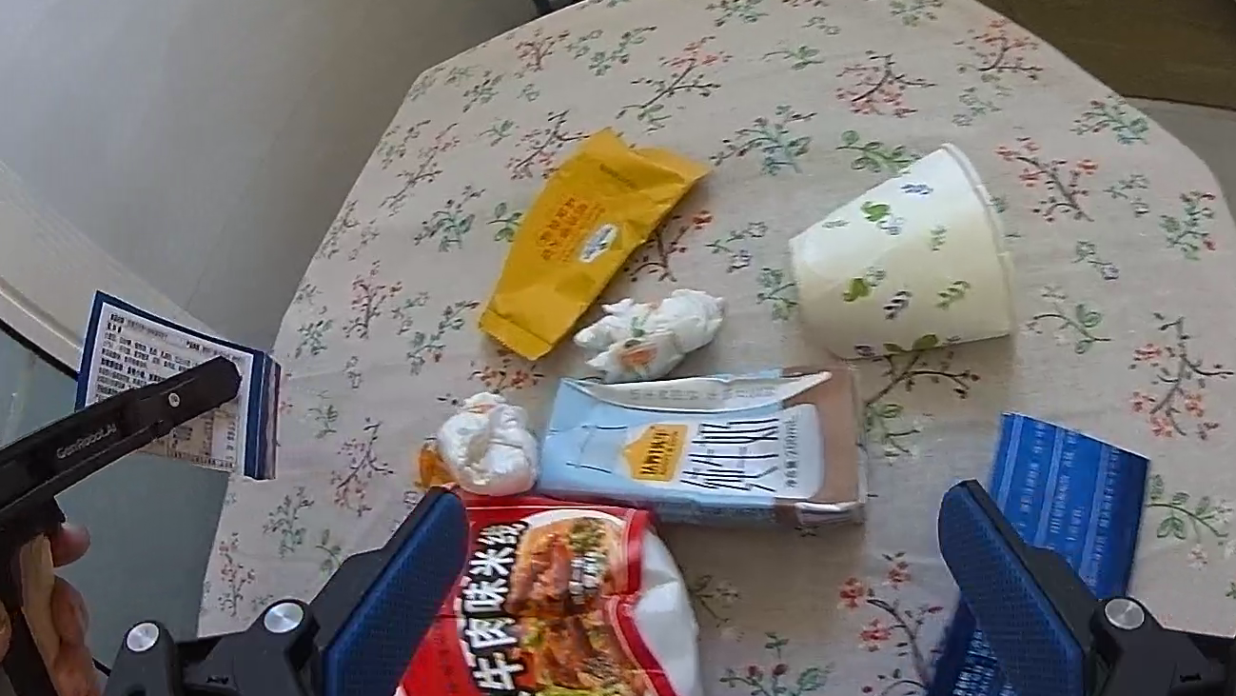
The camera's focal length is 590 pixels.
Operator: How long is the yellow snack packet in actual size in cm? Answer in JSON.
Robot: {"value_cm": 12.7}
